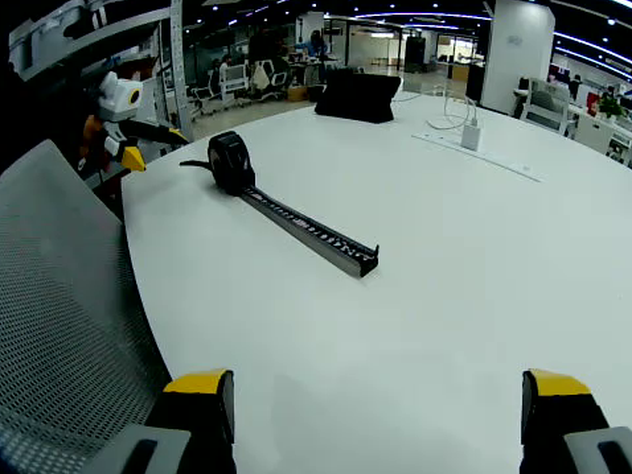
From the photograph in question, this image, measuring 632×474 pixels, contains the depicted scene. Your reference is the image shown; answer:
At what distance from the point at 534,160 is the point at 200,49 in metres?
6.107

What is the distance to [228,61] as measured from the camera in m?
4.669

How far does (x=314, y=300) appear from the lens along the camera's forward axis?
0.238 m

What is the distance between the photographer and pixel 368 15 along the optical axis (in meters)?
4.933

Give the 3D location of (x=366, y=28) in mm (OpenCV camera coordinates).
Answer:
(890, -4718, 4986)

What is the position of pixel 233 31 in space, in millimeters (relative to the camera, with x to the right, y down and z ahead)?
(-1972, -4275, 4578)

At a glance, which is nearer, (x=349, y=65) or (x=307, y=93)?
(x=307, y=93)

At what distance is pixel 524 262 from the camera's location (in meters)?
0.241

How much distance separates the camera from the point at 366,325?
0.694 feet

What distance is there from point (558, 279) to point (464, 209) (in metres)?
0.155

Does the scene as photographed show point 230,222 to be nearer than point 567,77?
Yes

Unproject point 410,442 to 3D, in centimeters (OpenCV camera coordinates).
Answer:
(5.2, 12.9, 13.3)

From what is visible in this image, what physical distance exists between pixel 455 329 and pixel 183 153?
677 mm

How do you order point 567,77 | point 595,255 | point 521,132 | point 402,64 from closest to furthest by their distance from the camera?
point 595,255 → point 521,132 → point 567,77 → point 402,64

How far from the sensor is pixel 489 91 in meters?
3.918

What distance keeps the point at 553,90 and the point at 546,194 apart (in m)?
2.887

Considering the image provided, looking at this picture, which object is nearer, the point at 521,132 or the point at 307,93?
the point at 521,132

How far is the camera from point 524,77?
3315 mm

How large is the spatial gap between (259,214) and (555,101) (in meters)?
3.209

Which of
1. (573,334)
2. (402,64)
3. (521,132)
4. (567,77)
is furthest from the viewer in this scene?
(402,64)

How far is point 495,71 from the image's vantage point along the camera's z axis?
12.022 ft

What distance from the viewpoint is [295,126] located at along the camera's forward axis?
68.8 centimetres

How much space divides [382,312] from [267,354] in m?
0.098
